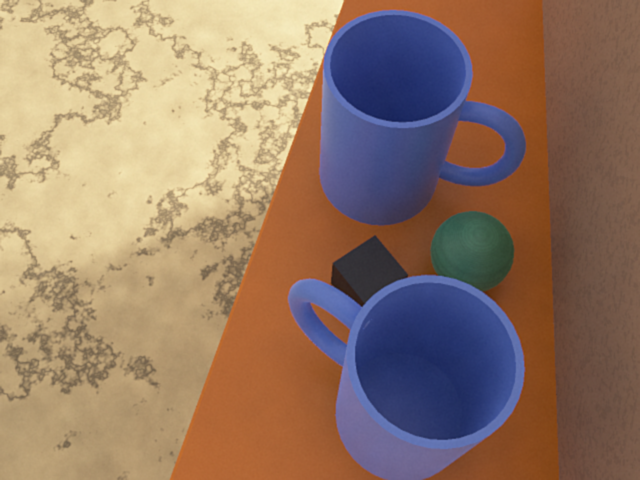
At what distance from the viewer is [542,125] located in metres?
0.42

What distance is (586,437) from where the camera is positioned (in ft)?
0.99

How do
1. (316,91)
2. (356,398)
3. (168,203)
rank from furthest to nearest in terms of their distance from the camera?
(168,203), (316,91), (356,398)

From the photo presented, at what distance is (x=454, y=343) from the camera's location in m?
0.31

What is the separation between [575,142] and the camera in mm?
361

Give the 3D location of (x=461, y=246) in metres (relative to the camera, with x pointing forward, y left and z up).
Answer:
(0.338, -0.070, -0.003)

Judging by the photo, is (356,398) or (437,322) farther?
(437,322)

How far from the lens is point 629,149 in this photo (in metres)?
0.29

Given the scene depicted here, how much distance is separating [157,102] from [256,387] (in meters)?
1.21

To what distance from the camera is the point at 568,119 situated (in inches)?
14.85

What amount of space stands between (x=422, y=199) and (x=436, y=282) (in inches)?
4.67

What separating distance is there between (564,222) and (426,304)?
0.401 ft

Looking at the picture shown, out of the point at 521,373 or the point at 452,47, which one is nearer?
the point at 521,373

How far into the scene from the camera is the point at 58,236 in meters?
1.31

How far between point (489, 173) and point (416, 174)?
0.148 feet

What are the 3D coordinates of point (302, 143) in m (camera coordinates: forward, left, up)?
(0.410, 0.010, 0.058)

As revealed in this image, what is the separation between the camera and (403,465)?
0.921 feet
